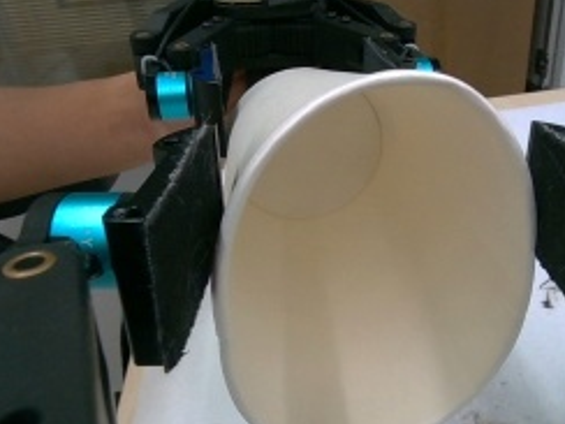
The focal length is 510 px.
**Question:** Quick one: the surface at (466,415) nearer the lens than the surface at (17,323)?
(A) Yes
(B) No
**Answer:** B

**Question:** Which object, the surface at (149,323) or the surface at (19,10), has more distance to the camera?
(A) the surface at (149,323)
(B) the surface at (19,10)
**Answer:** B

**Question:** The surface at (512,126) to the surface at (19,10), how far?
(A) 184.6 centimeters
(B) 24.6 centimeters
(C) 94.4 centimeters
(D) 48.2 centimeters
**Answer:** A

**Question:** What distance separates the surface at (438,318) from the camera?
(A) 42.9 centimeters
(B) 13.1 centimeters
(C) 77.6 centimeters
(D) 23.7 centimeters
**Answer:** B

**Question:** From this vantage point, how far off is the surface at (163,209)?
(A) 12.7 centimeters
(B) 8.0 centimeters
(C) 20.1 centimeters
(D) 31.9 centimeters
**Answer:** B

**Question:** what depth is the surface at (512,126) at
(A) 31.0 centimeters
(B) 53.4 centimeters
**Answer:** B

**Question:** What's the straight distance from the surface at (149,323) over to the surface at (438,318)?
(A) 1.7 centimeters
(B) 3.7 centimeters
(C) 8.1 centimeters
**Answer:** C

